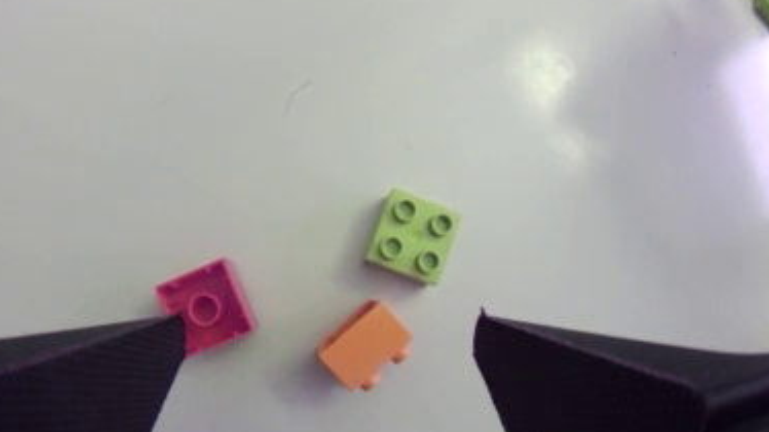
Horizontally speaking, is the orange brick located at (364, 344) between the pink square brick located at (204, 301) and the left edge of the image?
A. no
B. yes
A
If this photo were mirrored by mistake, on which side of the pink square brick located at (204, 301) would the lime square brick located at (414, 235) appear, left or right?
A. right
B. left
B
